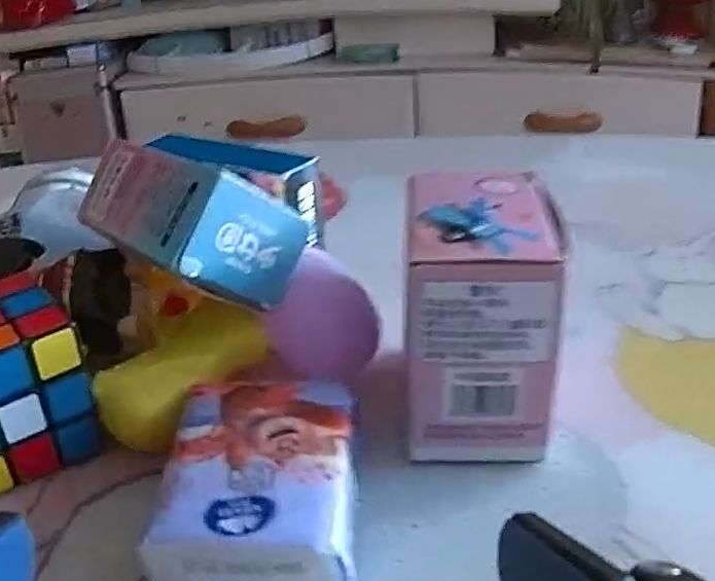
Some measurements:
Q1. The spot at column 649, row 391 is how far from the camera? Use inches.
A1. It's about 10.3 in away.

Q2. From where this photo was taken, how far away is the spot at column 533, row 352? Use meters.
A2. Maybe 0.219 m.

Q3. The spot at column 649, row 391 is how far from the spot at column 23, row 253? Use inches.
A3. About 9.8 in.

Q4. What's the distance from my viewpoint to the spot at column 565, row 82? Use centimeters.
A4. Roughly 131.4 cm.

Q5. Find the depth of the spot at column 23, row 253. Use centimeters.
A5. Around 29.1 cm.

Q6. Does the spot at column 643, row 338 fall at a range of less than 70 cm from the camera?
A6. yes

